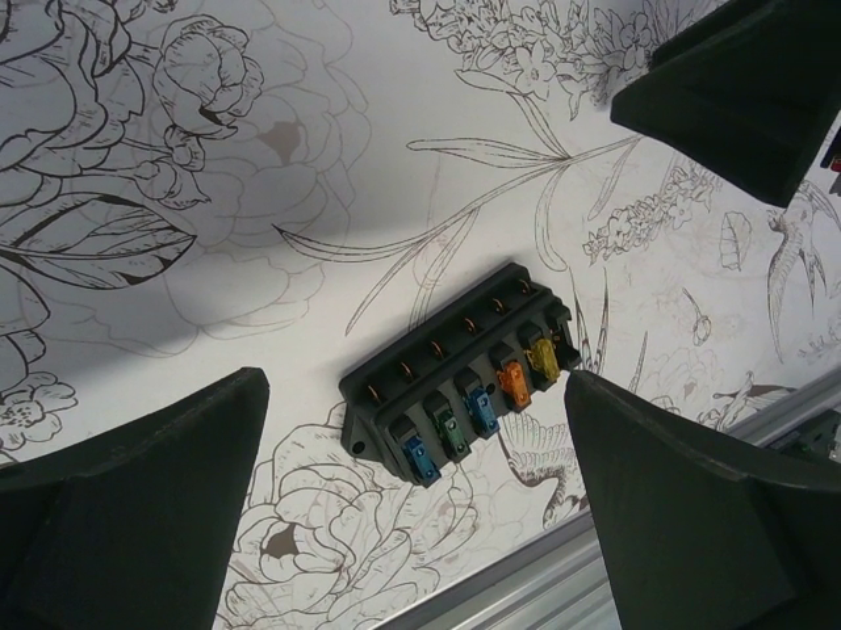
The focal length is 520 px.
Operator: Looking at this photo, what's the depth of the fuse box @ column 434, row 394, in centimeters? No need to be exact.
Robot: Somewhere near 19 centimeters.
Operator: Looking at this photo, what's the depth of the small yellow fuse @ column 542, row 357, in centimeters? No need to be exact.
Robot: Somewhere near 20 centimeters.
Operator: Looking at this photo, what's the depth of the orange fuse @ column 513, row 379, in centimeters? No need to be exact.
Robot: Somewhere near 20 centimeters.
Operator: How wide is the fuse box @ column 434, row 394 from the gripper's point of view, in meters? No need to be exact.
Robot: 0.05 meters, roughly.
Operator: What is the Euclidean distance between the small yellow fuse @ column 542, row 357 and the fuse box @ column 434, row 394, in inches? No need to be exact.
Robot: Looks like 2 inches.
